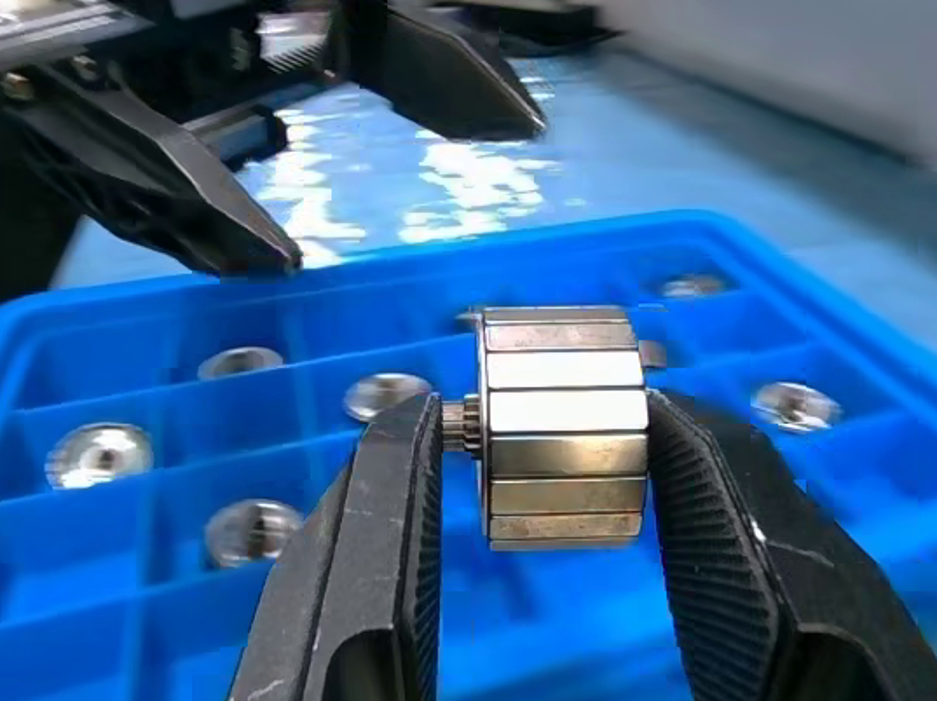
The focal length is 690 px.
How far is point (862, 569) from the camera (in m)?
0.065
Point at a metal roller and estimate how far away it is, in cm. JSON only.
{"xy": [553, 426], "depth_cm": 9.1}
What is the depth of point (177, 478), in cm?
23.2
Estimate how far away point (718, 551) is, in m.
0.071
